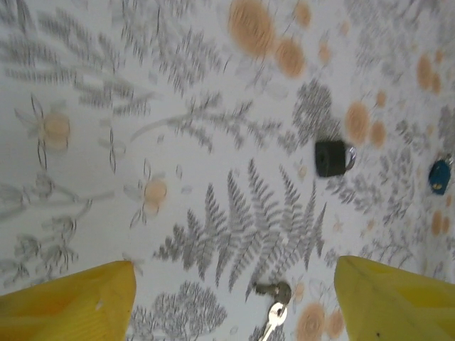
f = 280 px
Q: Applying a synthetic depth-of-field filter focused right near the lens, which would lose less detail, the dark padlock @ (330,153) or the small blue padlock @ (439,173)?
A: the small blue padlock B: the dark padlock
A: B: the dark padlock
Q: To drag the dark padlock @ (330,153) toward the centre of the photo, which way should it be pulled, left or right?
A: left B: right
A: A: left
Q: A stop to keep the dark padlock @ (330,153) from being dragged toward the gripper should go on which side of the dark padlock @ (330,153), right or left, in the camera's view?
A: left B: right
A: A: left
